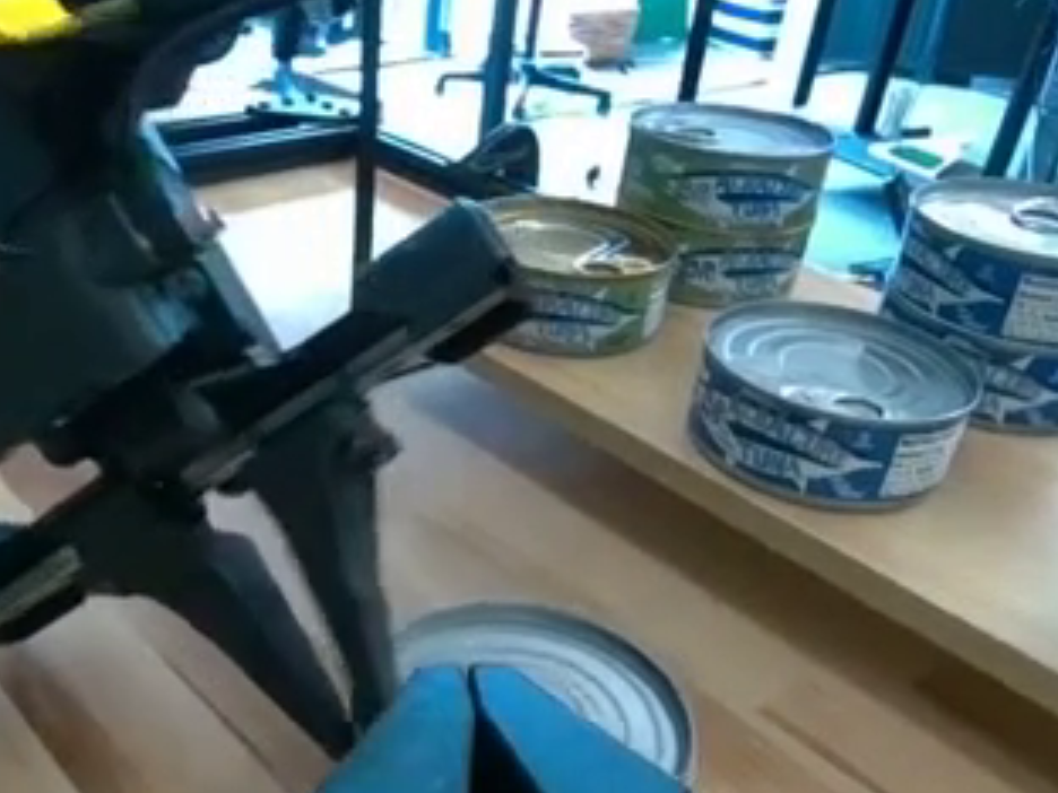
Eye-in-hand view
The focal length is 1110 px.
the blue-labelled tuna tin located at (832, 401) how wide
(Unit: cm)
Maybe 7.8 centimetres.

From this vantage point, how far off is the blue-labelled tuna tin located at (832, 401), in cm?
Approximately 33.1 centimetres.

